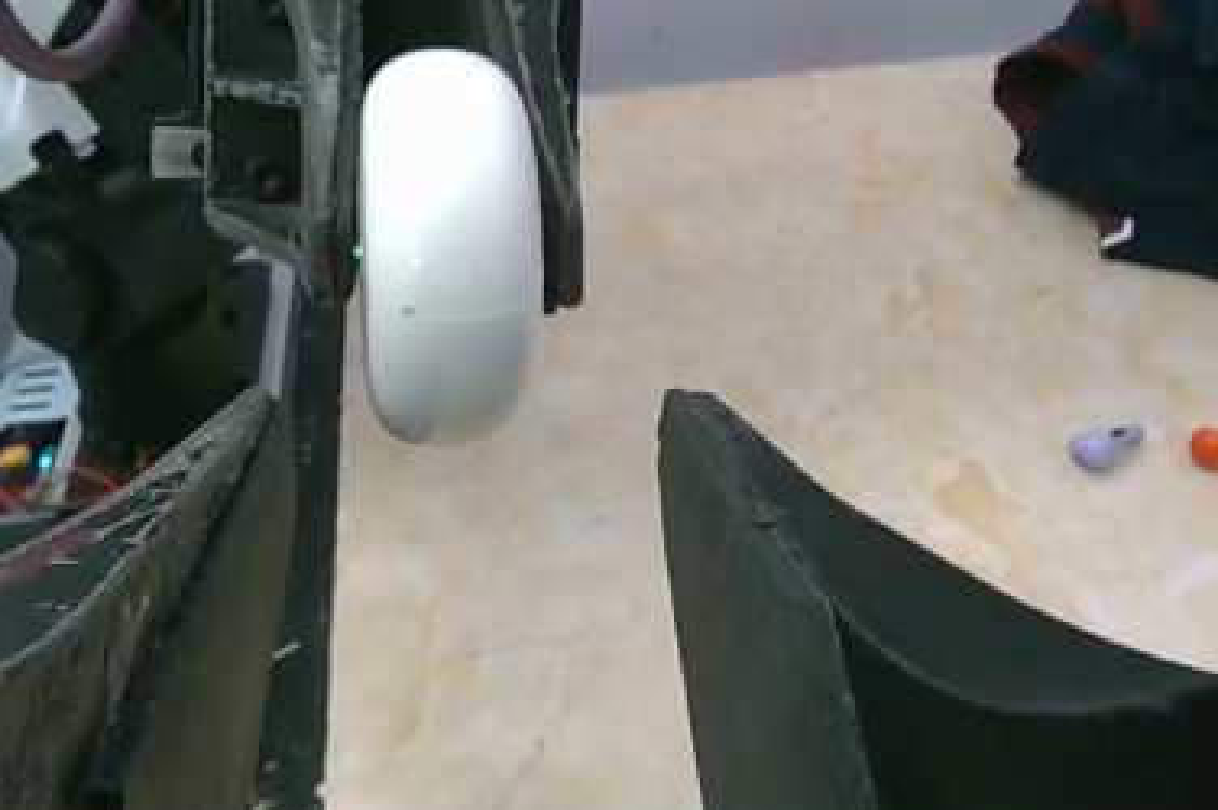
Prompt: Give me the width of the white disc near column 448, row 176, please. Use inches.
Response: 0.8 in

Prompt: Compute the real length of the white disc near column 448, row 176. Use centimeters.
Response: 4.7 cm

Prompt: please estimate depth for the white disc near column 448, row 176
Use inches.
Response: 5.5 in

